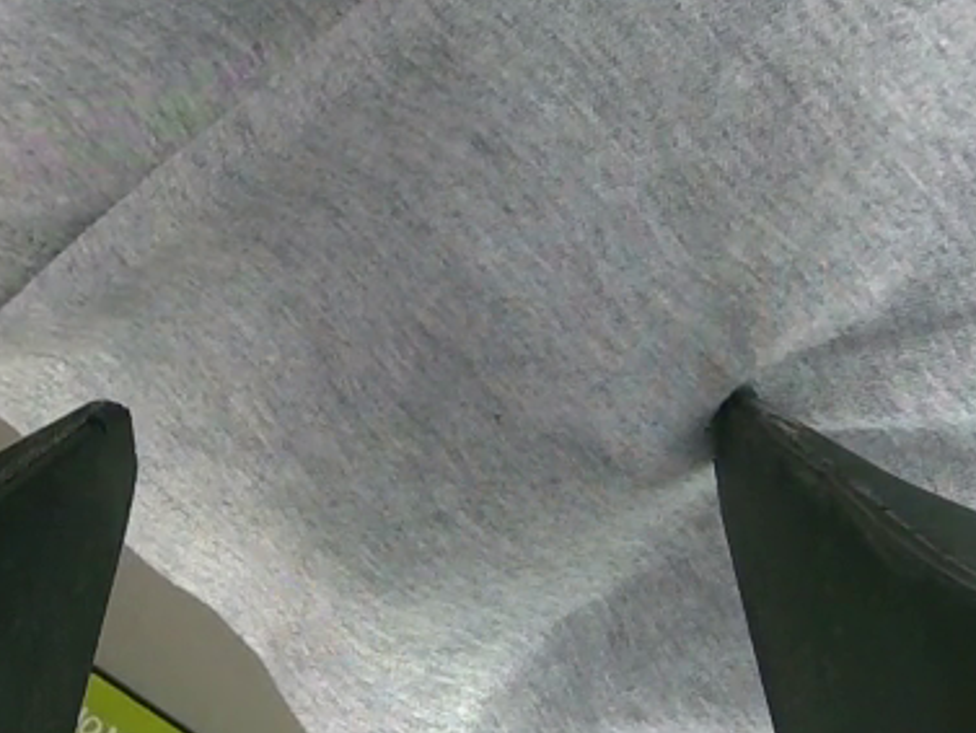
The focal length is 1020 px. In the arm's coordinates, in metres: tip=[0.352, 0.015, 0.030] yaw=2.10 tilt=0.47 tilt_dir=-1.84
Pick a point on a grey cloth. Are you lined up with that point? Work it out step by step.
Grey cloth: at (550, 58)
Where the gripper would land: (431, 402)
Offset right in the image ≈ 0.016 m
Offset up in the image ≈ 0.055 m
Image right, in the arm's axes = (cos(yaw), sin(yaw)) = (cos(2.10), sin(2.10)) = (-0.505, 0.863)
Image up, in the arm's axes = (-sin(yaw), cos(yaw)) = (-0.863, -0.505)
Move = offset right * image right + offset up * image up = 0.016 * (-0.505, 0.863) + 0.055 * (-0.863, -0.505) = (-0.056, -0.014) m
New position = tip + move = (0.352, 0.015) + (-0.056, -0.014) = (0.296, 0.001) m
Distance to move = sqrt((-0.056)^2 + (-0.014)^2) = 0.058 m
Lined up (within 0.02 m)? 0.058 >= 0.02, so no
